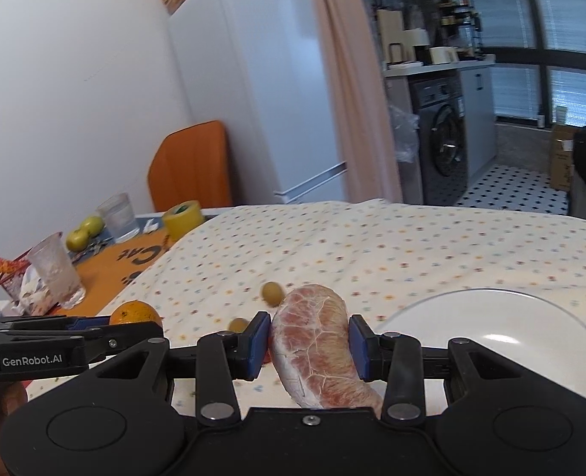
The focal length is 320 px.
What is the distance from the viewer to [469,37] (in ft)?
6.231

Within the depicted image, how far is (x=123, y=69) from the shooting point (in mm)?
1083

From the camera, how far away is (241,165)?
3.837ft

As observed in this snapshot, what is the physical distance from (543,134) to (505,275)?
2378 mm

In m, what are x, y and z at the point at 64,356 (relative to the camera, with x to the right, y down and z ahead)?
(-0.116, 0.058, 0.121)

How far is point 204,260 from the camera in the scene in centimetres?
48.5

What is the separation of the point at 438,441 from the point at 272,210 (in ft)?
1.836

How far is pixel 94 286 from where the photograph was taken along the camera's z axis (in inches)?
20.54

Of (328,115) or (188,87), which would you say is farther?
(188,87)

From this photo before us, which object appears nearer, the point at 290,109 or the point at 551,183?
the point at 290,109

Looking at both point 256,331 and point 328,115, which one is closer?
point 256,331

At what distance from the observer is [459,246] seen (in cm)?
35.3

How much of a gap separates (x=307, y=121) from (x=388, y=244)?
0.805 metres

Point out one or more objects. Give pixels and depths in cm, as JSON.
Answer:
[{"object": "peeled pomelo segment", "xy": [315, 346], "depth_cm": 11.3}, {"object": "white plate", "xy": [515, 337], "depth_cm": 20.1}]

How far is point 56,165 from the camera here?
3.289ft

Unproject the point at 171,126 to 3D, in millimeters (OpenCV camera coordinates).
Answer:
(-545, -498, 1290)

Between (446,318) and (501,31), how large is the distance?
8.948 feet

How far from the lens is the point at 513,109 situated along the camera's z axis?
1985 mm
